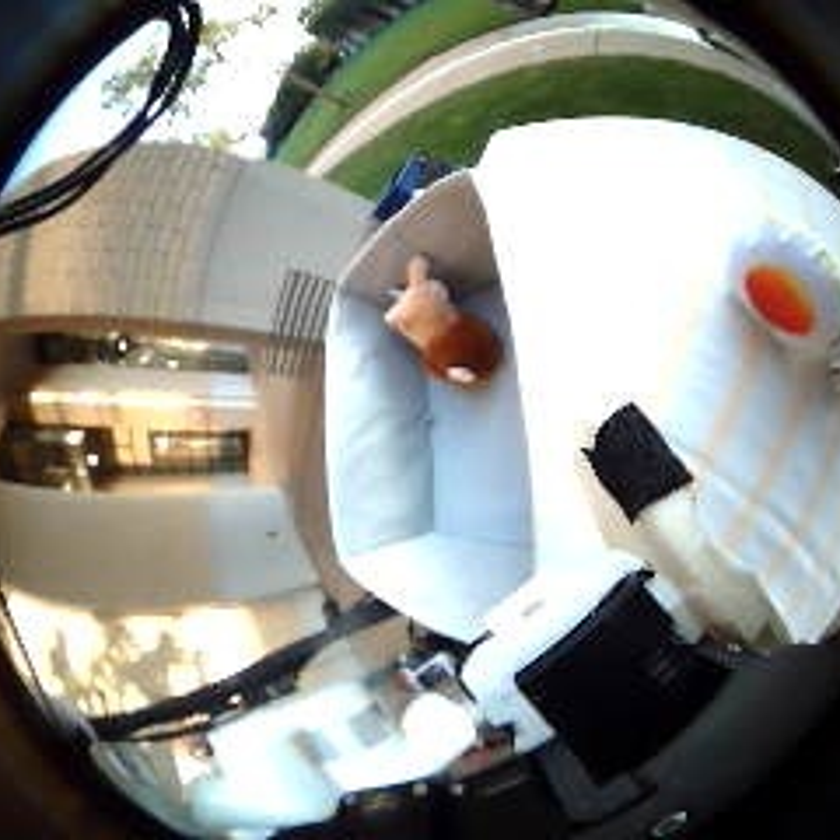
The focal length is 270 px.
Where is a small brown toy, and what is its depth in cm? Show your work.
Pixel: (460, 344)
Edge pixels: (407, 292), (485, 377)
Size in pixels = sqrt((485 - 407)^2 + (377 - 292)^2) = 115 px
Real size: about 13.0 cm
Depth = focal length * real size / size in pixels = 270 * 13.0 / 115 = 30.5 cm
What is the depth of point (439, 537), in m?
0.333
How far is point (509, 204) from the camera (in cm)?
13.7
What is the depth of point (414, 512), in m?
0.342
